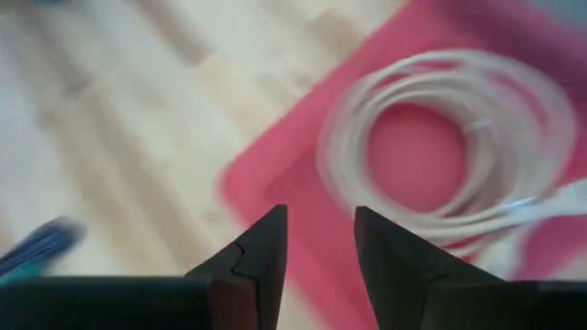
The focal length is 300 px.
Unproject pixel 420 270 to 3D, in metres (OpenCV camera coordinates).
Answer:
(0.026, 0.022, 0.062)

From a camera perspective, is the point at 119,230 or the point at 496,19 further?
the point at 119,230

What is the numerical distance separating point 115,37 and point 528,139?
0.442 meters

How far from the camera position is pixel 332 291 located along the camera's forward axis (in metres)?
0.244

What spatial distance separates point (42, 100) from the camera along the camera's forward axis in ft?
1.173

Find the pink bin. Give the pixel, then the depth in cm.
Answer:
[303, 198], 26.7 cm

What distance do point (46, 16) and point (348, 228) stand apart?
473 mm

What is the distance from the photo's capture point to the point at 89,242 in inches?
11.73

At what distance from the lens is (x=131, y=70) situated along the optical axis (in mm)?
343

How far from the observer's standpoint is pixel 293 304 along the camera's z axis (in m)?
0.248

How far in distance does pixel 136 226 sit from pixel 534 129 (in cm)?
35.6

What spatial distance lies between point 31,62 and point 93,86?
109 mm

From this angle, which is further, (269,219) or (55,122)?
(55,122)

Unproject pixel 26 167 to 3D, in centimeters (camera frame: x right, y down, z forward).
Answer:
(-30.6, -0.1, 33.7)

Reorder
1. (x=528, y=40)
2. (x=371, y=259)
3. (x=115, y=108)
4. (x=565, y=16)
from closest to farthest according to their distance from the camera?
(x=371, y=259) → (x=528, y=40) → (x=565, y=16) → (x=115, y=108)

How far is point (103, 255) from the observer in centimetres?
29.2

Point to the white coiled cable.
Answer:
(440, 146)

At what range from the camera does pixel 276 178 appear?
273 mm

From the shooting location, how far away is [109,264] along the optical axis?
0.945 feet
